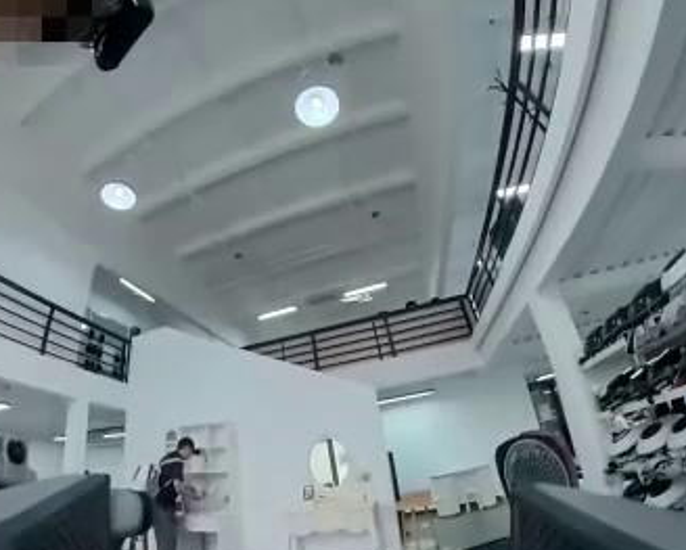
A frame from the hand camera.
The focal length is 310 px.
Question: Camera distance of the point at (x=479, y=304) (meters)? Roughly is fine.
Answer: It's about 5.2 m away.

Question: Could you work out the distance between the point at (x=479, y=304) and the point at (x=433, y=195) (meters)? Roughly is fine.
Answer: The distance is about 2.2 m.

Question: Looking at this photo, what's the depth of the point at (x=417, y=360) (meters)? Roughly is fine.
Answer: The depth is 5.1 m.

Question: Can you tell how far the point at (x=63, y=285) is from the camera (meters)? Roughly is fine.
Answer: The camera is 4.1 m from the point at (x=63, y=285).

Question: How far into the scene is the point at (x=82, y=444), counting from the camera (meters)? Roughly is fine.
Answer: Its depth is about 3.2 m.

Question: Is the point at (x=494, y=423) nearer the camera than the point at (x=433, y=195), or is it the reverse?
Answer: That's the point at (x=494, y=423).

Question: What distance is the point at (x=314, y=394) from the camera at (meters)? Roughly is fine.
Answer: 3.7 m.

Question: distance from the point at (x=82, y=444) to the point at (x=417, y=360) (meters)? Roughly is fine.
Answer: 5.4 m

